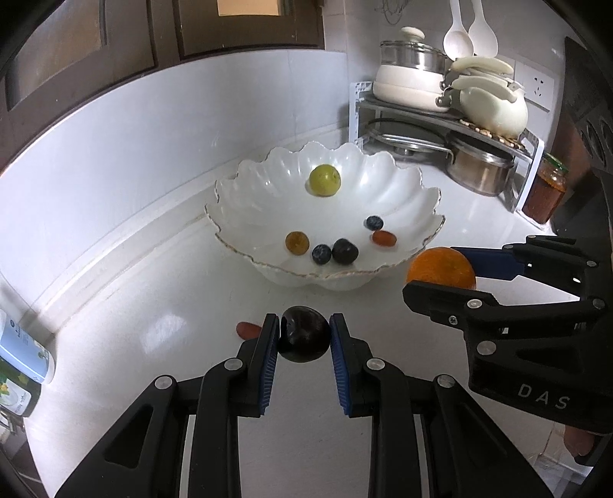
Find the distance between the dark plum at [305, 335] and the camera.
10.6 centimetres.
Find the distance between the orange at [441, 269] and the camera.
11.4 centimetres.
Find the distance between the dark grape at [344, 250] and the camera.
24.5 centimetres.
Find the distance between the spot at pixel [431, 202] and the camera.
25.0 centimetres.
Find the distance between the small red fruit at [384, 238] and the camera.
26.7 centimetres.
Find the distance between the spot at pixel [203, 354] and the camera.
20.1 centimetres.
